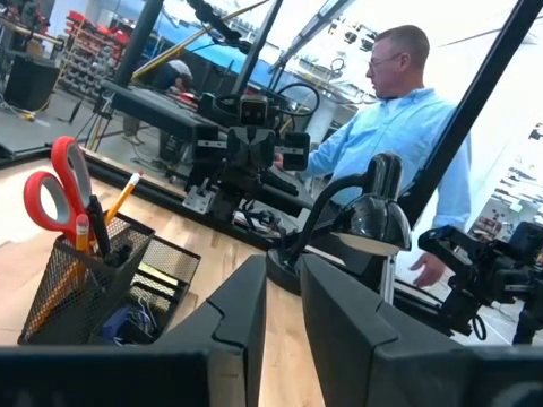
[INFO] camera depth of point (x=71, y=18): 292.0 cm
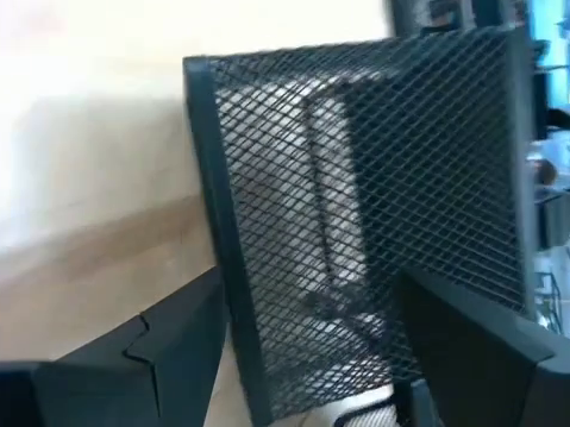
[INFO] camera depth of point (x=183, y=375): 6.9 cm
